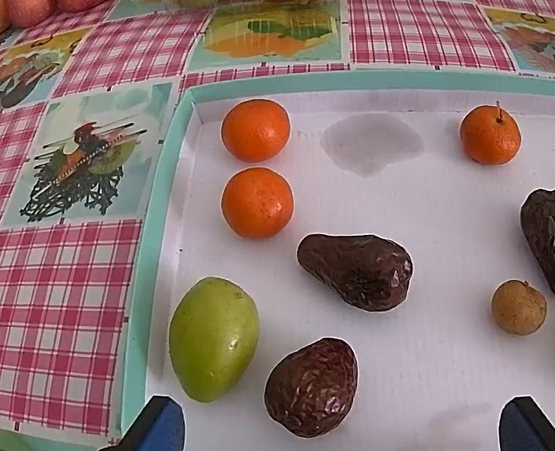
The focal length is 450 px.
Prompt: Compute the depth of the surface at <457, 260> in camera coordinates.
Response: About 0.217 m.

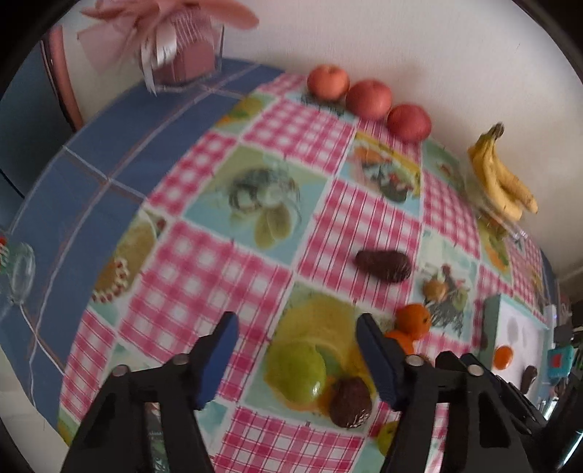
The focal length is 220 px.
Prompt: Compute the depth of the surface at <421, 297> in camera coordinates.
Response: About 0.216 m.

